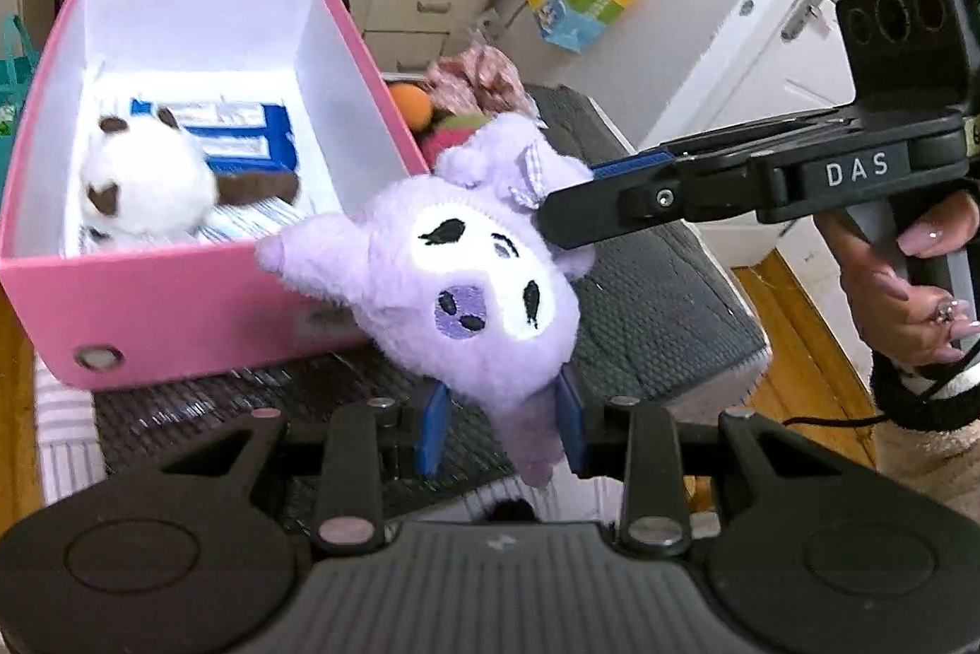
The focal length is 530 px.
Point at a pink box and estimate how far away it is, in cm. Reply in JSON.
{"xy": [179, 311], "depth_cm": 19.6}
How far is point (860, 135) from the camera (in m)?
0.116
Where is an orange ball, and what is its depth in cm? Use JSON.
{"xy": [422, 110], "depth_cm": 43.5}
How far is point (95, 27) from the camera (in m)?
0.295
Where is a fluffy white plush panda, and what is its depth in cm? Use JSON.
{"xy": [147, 180], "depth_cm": 23.7}
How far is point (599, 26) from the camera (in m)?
1.000
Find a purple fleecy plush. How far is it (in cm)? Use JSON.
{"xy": [446, 276], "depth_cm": 13.7}
